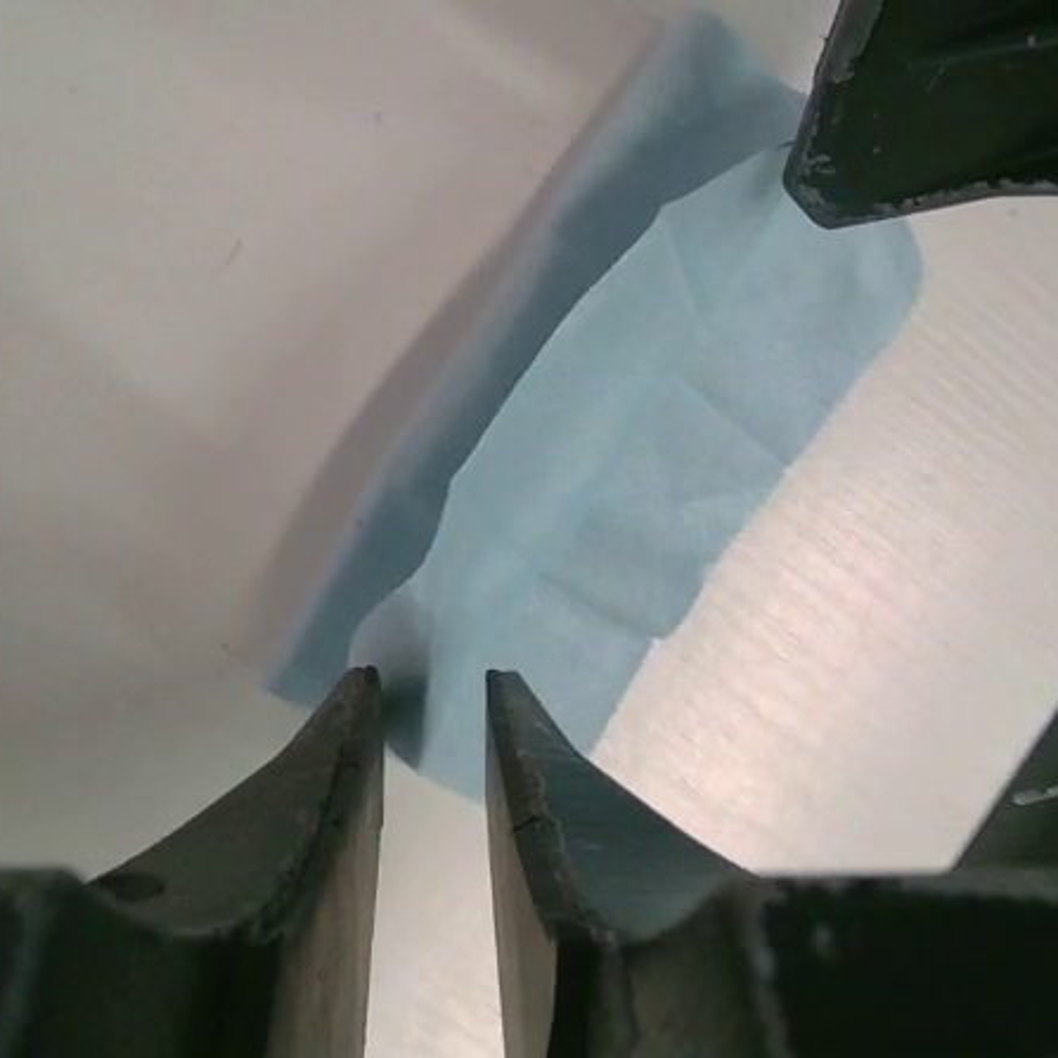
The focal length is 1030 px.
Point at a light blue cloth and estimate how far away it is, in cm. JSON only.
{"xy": [692, 318], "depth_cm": 17.9}
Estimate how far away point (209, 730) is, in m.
0.177
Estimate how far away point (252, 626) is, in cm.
17.7
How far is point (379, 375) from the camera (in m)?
0.178
